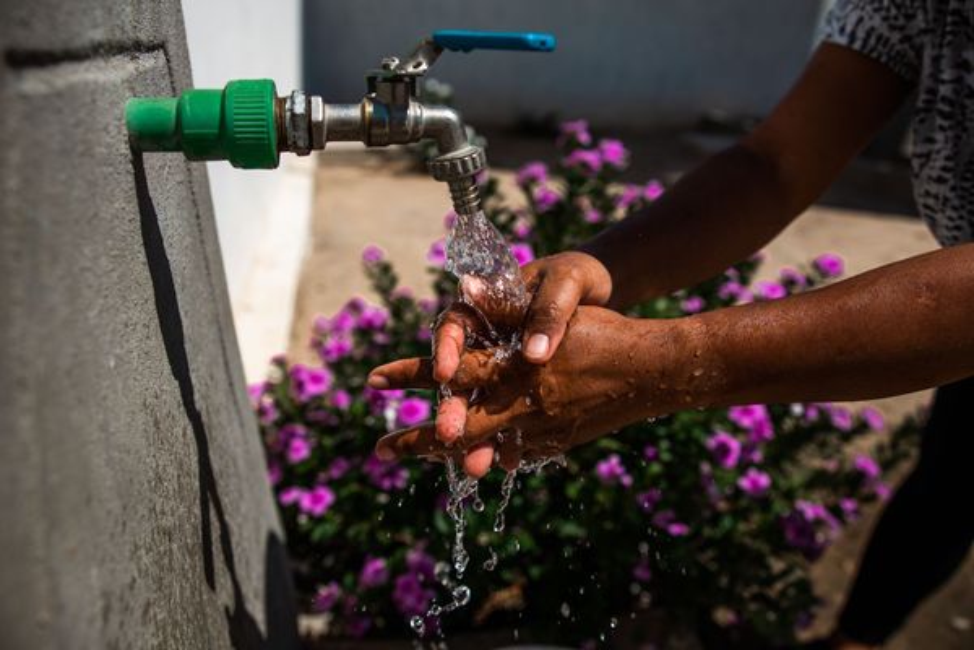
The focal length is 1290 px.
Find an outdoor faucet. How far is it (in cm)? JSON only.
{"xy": [317, 124], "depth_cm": 73.4}
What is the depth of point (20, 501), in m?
0.58
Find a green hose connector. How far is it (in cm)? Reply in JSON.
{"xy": [210, 124], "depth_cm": 70.6}
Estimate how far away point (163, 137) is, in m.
0.70
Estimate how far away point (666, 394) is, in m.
0.82
